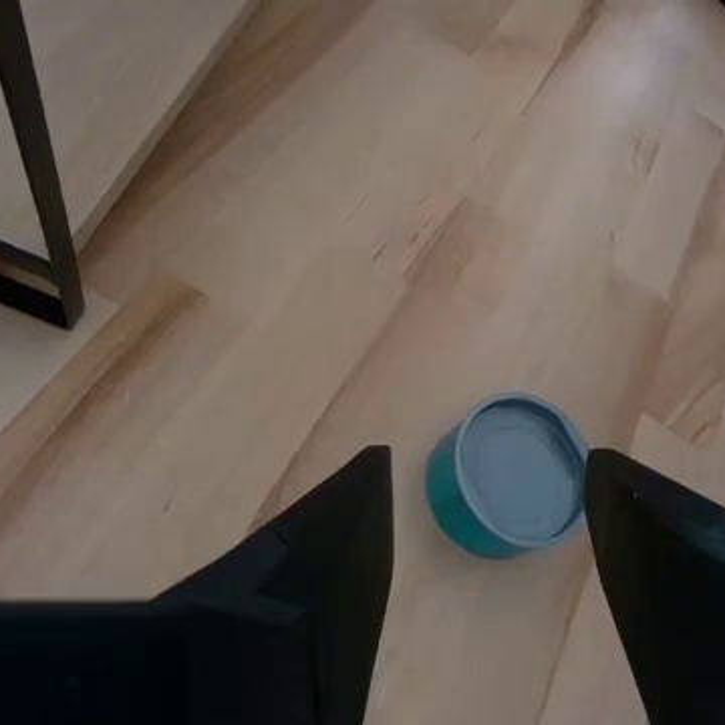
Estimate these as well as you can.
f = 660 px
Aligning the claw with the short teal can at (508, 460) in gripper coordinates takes 1.9 centimeters right and 7.6 centimeters down.
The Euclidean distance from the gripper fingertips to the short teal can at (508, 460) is 17.0 centimeters.
